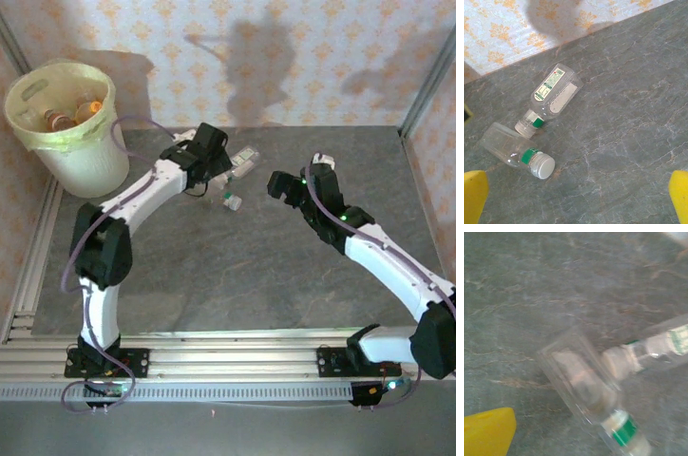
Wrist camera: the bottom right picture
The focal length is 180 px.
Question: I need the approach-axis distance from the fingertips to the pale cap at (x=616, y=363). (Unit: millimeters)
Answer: It's 108 millimeters.

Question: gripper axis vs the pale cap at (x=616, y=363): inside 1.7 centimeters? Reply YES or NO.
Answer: NO

